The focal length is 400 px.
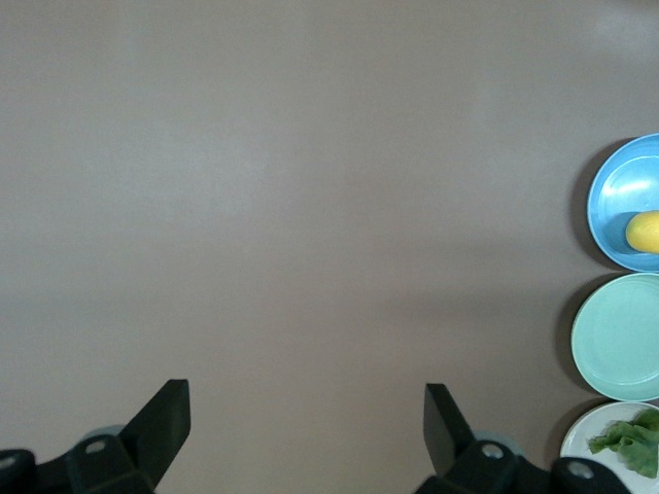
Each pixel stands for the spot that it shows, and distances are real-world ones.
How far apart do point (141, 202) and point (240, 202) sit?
15.0 centimetres

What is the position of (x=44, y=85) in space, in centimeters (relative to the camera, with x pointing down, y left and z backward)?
(-24.3, 42.2, -58.0)

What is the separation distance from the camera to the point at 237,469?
64.6cm

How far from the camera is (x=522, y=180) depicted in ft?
1.92

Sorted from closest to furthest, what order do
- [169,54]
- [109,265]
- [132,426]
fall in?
[132,426]
[169,54]
[109,265]

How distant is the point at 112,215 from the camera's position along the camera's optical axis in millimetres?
601

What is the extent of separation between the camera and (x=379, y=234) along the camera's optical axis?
0.60 m

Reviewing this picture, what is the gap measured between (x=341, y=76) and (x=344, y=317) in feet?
1.17

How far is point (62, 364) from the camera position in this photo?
0.63m

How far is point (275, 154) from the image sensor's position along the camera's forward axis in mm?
587

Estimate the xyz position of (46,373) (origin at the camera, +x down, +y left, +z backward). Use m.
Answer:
(0.195, 0.457, -0.632)

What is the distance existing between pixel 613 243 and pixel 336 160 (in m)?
0.42

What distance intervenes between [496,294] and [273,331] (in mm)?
347

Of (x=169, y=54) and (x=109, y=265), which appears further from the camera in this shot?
(x=109, y=265)

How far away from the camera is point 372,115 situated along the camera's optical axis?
0.58 metres

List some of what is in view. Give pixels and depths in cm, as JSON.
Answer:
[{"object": "blue plate", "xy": [617, 193], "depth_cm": 57.7}, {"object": "lettuce", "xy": [629, 437], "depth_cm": 60.3}, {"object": "lemon", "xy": [644, 231], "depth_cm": 54.1}]

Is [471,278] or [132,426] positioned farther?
[471,278]

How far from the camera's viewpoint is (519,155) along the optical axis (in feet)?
1.91
